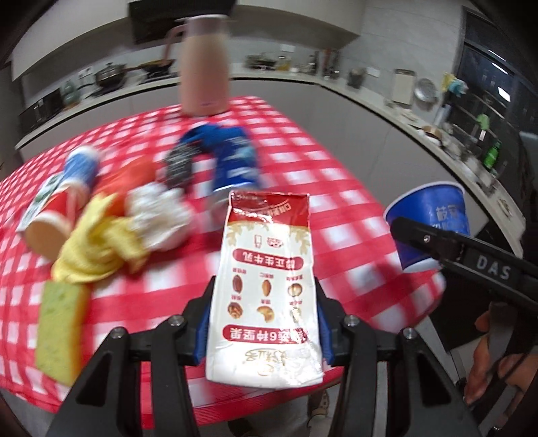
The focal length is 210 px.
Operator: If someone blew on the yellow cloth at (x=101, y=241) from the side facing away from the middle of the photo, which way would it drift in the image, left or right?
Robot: right
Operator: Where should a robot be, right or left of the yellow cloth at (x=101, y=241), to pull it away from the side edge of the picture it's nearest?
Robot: right
